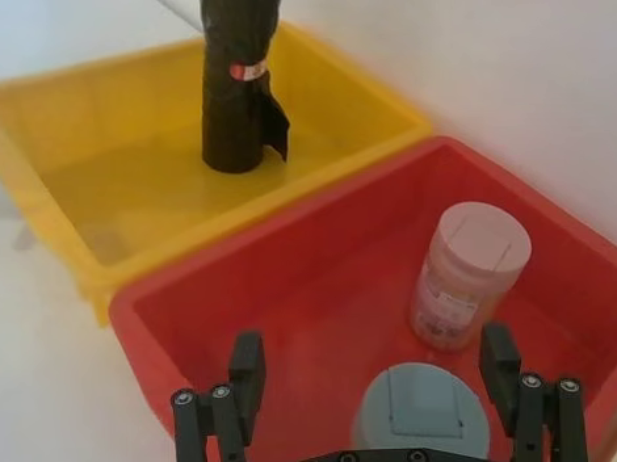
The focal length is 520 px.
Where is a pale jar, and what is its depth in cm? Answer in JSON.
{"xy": [469, 272], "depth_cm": 26.0}
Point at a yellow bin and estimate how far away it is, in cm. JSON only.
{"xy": [46, 206], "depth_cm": 24.7}
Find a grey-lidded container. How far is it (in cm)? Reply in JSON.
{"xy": [423, 408], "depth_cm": 19.5}
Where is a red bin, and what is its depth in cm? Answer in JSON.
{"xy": [370, 361], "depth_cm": 30.0}
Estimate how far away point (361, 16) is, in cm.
39.7
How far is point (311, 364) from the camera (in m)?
0.294
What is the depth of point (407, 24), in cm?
37.2
